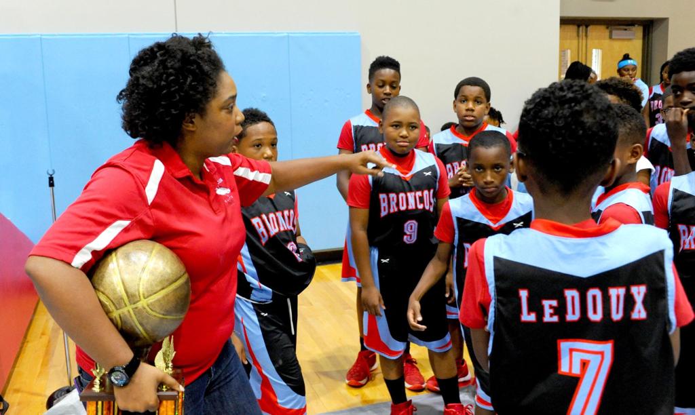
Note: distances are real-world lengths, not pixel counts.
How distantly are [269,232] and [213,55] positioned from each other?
3.88 feet

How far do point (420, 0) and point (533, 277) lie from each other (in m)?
5.83

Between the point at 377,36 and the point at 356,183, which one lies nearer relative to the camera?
the point at 356,183

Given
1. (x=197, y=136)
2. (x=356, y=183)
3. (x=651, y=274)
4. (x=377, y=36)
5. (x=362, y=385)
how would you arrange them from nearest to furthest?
(x=651, y=274) → (x=197, y=136) → (x=356, y=183) → (x=362, y=385) → (x=377, y=36)

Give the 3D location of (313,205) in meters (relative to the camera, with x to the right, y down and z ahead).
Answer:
(-0.36, -0.02, 6.48)

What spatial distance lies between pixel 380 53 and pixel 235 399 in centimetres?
520

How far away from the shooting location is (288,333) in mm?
2930

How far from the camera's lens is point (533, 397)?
148cm

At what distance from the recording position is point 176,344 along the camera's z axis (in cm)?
183

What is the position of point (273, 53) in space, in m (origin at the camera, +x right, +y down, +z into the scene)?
(-0.74, -1.53, 6.14)

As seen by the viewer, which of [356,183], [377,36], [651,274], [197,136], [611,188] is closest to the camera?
[651,274]

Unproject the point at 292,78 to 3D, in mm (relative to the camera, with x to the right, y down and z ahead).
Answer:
(-549, -1299, 6234)

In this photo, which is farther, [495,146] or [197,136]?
[495,146]

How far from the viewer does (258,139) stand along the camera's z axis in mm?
3020

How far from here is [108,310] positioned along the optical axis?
1570 millimetres

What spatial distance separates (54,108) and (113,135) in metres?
0.54

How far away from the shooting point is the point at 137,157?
1.73m

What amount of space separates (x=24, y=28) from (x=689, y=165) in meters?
5.46

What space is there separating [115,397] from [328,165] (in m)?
1.12

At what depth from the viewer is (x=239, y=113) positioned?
6.33ft

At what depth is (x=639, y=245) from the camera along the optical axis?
1444mm

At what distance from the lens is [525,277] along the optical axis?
146 centimetres

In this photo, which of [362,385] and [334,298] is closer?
[362,385]
